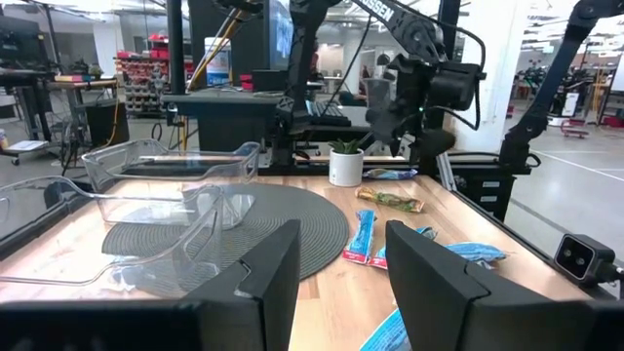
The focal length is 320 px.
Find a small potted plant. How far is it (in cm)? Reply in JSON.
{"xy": [345, 154], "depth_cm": 56.4}
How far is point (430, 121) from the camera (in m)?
0.61
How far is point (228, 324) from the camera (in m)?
0.04
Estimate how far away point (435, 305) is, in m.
0.07
